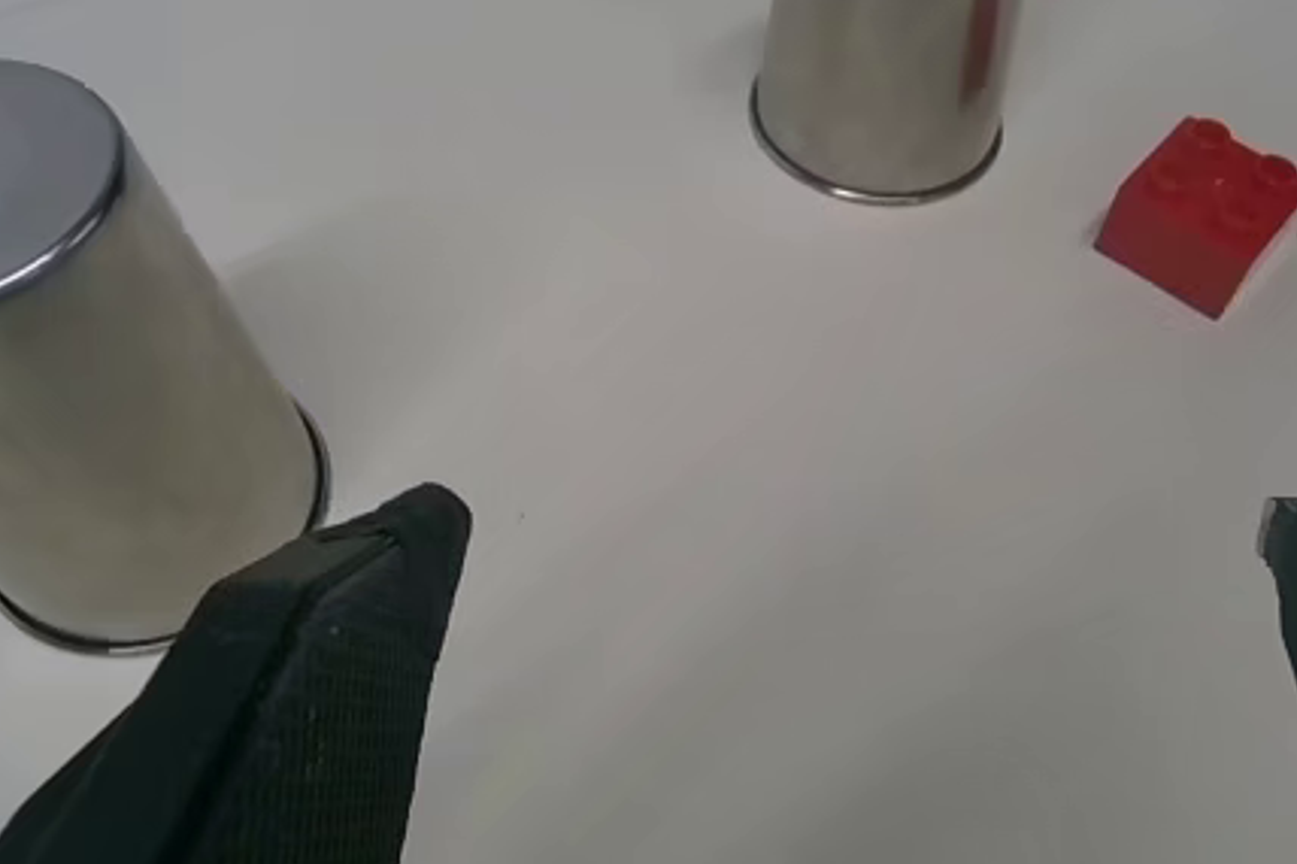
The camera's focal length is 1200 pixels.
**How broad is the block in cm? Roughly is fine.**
3

